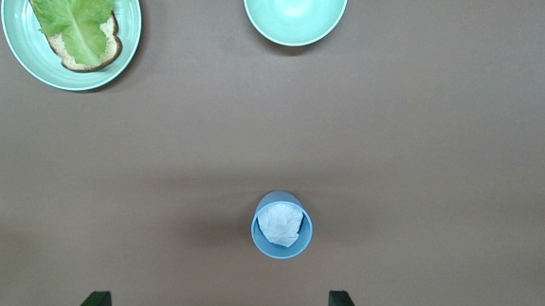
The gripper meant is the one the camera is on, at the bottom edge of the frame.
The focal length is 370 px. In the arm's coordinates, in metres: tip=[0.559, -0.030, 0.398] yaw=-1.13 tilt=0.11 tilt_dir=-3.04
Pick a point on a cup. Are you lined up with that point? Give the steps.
Cup: at (276, 251)
Going straight down, the gripper lands at: (248, 149)
Gap right in the picture ≈ 0.040 m
Gap up in the picture ≈ -0.127 m
Picture right, in the arm's axes = (cos(yaw), sin(yaw)) = (cos(-1.13), sin(-1.13)) = (0.427, -0.904)
Picture up, in the arm's axes = (-sin(yaw), cos(yaw)) = (0.904, 0.427)
Move = gap right × picture right + gap up × picture up = 0.040 × (0.427, -0.904) + (-0.127) × (0.904, 0.427) = (-0.098, -0.090) m
Goal = tip + move = (0.559, -0.030) + (-0.098, -0.090) = (0.461, -0.120) m
Length of the move = √((-0.098)² + (-0.090)²) = 0.133 m
Lined up (within 0.02 m)? 0.133 ≥ 0.02, so no
